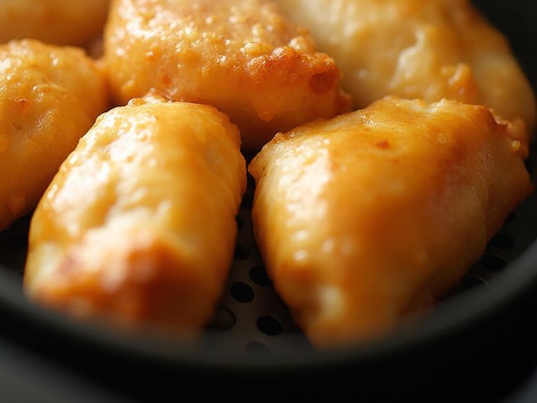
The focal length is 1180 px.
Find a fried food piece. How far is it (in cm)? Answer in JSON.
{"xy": [381, 211], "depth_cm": 30.0}
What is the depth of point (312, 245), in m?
0.30
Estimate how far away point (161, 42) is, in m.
0.36
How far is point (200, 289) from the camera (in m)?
0.29
